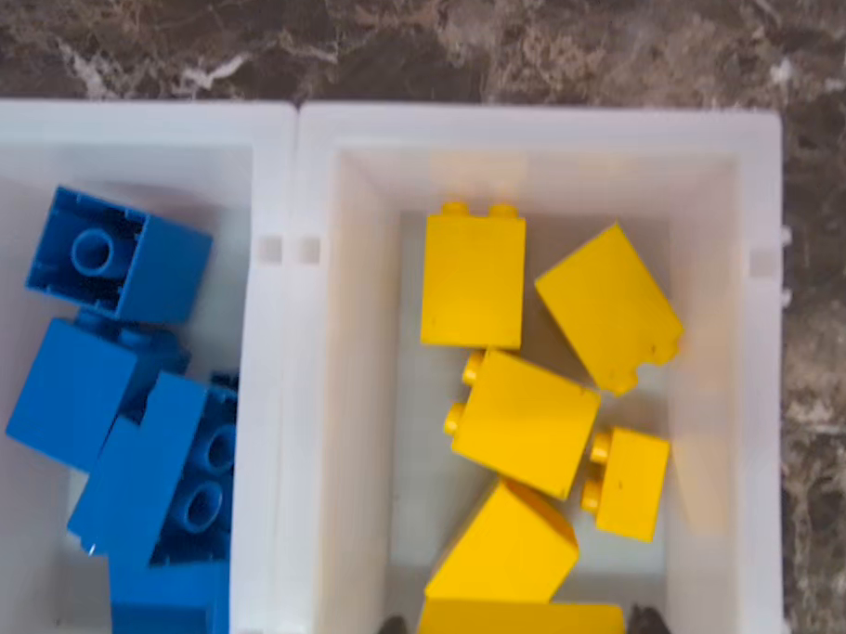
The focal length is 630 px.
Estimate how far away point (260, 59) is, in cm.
24.2
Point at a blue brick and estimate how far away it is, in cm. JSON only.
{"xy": [120, 262], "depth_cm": 19.7}
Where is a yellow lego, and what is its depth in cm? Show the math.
Pixel: (615, 317)
Endpoints: (574, 253), (644, 362)
Apparent span = √((644 − 574)² + (362 − 253)²) = 130 px
Physical span ≈ 3.8 cm
Depth = focal length × physical span ÷ apparent span = 630 × 3.8 ÷ 130 = 18.4 cm
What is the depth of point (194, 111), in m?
0.158
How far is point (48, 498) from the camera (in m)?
0.222
